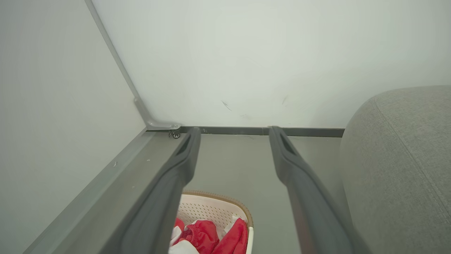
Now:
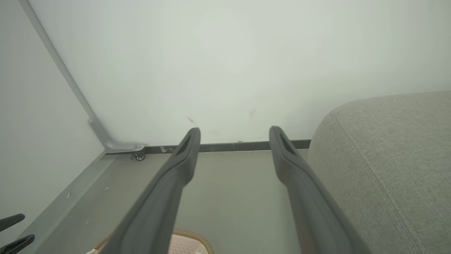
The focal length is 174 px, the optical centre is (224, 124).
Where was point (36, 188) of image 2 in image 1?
[92, 155]
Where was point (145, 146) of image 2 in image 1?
[181, 125]
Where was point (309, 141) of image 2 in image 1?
[343, 130]
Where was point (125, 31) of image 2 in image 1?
[172, 17]
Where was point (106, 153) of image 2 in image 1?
[147, 130]
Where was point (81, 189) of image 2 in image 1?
[125, 160]
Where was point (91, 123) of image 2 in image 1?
[135, 102]
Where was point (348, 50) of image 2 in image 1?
[393, 38]
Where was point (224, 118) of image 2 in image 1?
[257, 103]
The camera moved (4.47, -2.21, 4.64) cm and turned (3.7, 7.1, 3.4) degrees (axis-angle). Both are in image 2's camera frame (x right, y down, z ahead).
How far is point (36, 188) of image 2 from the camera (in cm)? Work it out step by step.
In image 1: (92, 155)
Lens distortion: too large to triangulate
Estimated depth ≈ 58.4 cm
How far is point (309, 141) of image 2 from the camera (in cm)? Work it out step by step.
In image 1: (343, 130)
Lens distortion: small
Without the rotation = (343, 130) rotated by (-3.7, -7.1, -3.4) degrees = (314, 134)
Disparity in y = 134 − 141 = -7 px, too small to triangulate
Estimated depth ≈ 72.6 cm
